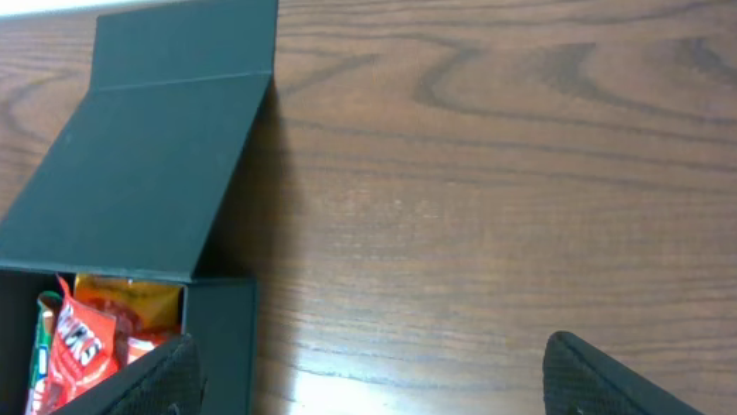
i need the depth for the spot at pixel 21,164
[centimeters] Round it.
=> Seen from the camera, the spot at pixel 21,164 lies at a depth of 46cm.
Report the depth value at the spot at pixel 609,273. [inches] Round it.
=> The camera is separated from the spot at pixel 609,273 by 11in.
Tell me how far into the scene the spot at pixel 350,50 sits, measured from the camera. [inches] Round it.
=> From the lens, the spot at pixel 350,50 is about 14in away.
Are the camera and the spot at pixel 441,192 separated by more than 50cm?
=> nope
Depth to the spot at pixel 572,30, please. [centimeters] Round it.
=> The distance from the camera to the spot at pixel 572,30 is 31cm.
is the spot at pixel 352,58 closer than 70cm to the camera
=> yep
